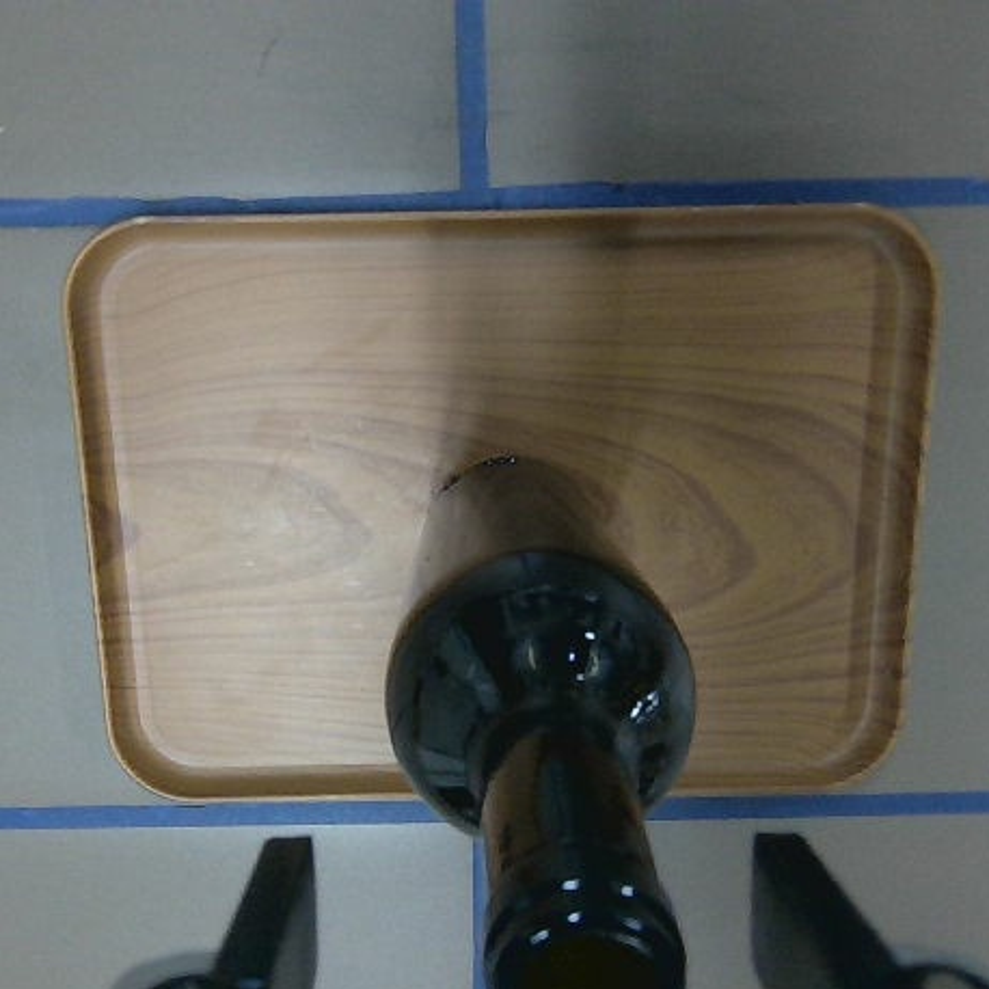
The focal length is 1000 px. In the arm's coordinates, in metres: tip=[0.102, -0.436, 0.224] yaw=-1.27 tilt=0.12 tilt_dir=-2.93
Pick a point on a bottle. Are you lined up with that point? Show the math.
Bottle: pixel (540, 702)
Where the gripper would land: (530, 880)
Gap right in the picture ≈ 0.005 m
Gap up in the picture ≈ 0.012 m
Picture right, in the arm's axes = (cos(yaw), sin(yaw)) = (cos(-1.27), sin(-1.27)) = (0.296, -0.955)
Picture up, in the arm's axes = (-sin(yaw), cos(yaw)) = (0.955, 0.296)
Move = gap right * picture right + gap up * picture up = 0.005 * (0.296, -0.955) + 0.012 * (0.955, 0.296) = (0.013, -0.001) m
Goal = tip + move = (0.102, -0.436) + (0.013, -0.001) = (0.115, -0.437) m
Distance to move = sqrt(0.013^2 + (-0.001)^2) = 0.013 m
Lined up (within 0.02 m)? 0.013 < 0.02, so yes
